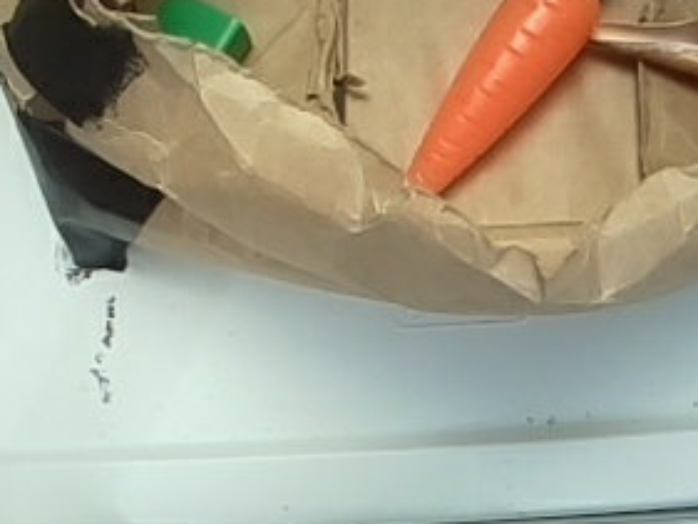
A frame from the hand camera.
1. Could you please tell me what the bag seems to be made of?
Brown paper
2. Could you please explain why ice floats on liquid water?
Ice floats because it is less dense than liquid water.
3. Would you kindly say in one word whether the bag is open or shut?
Open
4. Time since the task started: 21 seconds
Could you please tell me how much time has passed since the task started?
21 seconds
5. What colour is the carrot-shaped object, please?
Orange
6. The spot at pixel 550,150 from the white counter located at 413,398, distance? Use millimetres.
96
